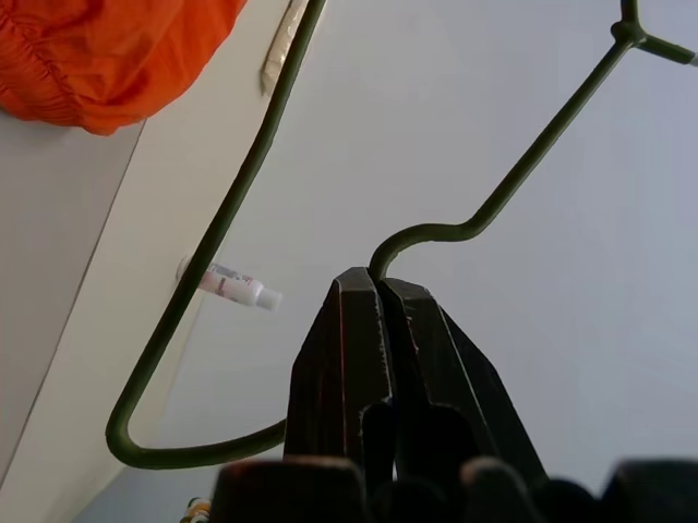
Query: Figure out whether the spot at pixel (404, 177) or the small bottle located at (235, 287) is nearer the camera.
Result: small bottle located at (235, 287)
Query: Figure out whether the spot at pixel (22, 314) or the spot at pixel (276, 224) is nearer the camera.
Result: spot at pixel (22, 314)
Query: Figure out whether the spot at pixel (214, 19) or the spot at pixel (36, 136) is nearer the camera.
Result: spot at pixel (36, 136)
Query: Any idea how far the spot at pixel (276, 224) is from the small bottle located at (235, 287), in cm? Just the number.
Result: 25.3
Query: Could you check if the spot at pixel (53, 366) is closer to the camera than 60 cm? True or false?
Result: true
